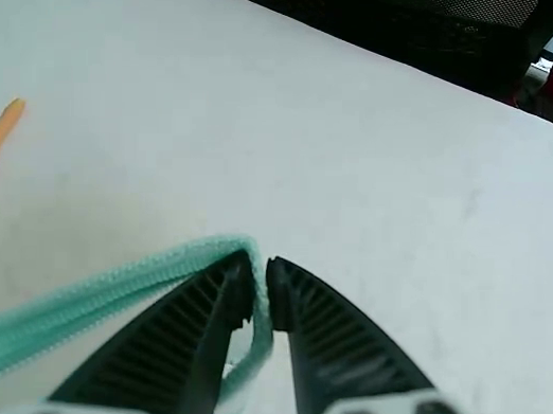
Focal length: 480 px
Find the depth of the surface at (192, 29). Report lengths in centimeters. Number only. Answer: 36
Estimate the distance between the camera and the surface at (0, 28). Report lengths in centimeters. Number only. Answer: 34
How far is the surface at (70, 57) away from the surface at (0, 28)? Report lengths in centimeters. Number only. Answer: 6
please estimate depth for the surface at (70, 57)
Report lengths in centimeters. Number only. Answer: 34
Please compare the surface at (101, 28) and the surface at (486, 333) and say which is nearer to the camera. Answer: surface at (486, 333)
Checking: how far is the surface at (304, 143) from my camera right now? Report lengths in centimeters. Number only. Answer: 33
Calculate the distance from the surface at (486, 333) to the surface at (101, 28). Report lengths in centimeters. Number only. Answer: 34
